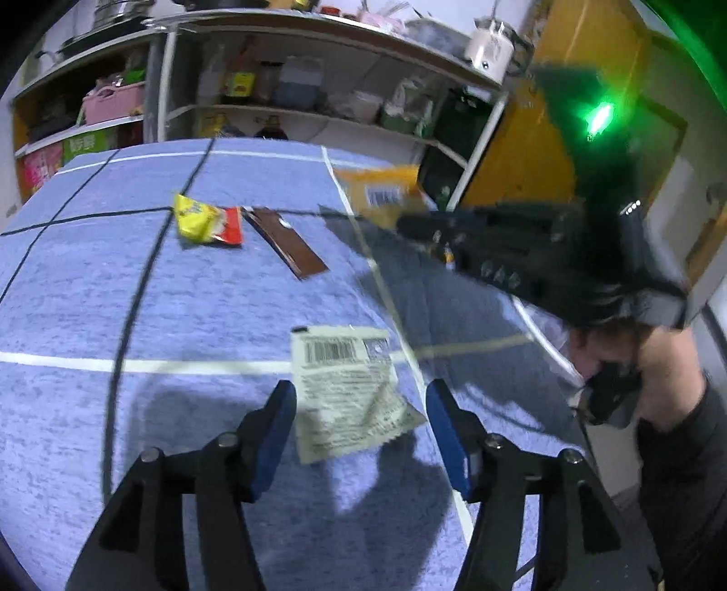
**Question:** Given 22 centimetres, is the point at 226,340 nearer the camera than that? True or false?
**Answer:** True

